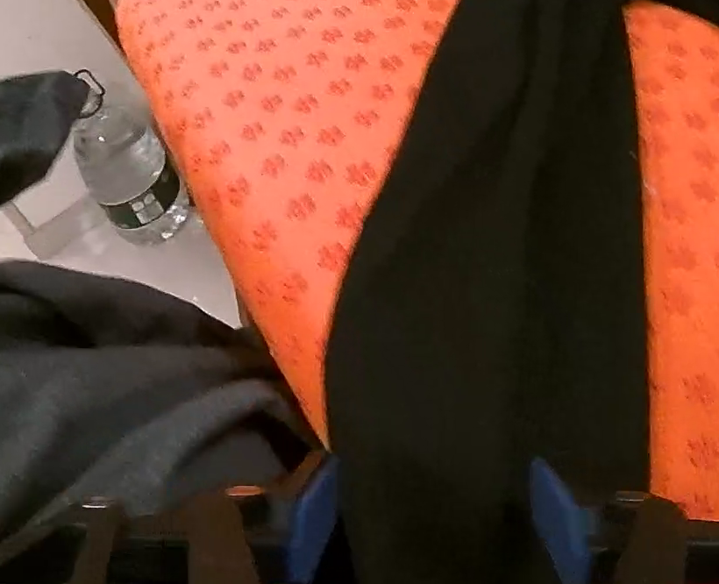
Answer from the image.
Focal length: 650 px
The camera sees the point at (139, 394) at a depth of 8in.
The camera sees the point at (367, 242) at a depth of 9in.
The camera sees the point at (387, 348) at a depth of 8in.
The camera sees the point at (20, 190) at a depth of 9in.
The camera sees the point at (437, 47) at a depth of 12in.
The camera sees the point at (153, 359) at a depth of 9in.
